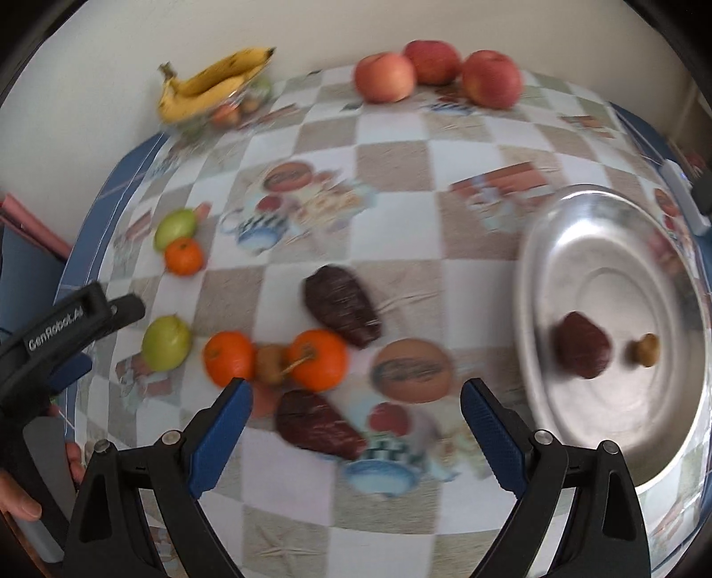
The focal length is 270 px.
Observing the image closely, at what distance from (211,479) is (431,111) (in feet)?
1.083

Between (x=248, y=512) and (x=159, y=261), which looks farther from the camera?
(x=159, y=261)

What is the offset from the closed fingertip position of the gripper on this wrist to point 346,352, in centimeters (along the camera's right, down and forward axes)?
(-0.6, -1.0, 2.2)

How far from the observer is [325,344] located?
5.69 inches

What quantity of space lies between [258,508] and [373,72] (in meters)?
0.399

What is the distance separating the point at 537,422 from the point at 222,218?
11.34 inches

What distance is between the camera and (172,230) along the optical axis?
0.659 feet

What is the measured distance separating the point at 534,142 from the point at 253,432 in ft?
1.135

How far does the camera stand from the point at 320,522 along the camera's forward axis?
0.432ft

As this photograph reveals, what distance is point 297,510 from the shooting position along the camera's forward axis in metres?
0.137

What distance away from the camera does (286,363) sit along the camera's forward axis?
0.484ft

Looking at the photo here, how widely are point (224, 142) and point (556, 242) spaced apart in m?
0.379

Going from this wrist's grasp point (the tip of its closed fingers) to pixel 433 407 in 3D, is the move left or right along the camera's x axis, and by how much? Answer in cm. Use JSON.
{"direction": "right", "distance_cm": 4.4}

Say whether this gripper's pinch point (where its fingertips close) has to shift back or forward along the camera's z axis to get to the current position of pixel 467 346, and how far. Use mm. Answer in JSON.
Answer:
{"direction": "forward", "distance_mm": 25}

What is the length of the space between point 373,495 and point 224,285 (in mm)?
188

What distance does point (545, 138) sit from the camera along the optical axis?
0.618 feet

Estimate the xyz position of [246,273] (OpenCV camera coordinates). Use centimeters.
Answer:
(-8.5, -2.6, 20.3)

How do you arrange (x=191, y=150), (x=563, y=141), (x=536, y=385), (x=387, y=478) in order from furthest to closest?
(x=191, y=150) > (x=563, y=141) > (x=387, y=478) > (x=536, y=385)

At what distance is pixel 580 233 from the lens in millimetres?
155

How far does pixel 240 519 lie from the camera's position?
0.138 m

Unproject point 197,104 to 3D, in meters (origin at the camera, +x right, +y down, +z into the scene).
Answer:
(-0.217, -0.277, 0.253)

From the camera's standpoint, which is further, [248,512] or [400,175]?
[400,175]

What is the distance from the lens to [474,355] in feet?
0.498

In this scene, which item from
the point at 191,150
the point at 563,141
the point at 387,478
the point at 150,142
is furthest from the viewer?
the point at 150,142

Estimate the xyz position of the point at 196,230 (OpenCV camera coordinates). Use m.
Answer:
(-0.159, -0.076, 0.234)

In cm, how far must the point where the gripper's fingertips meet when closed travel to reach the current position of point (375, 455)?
5.3

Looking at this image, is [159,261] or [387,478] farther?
[159,261]
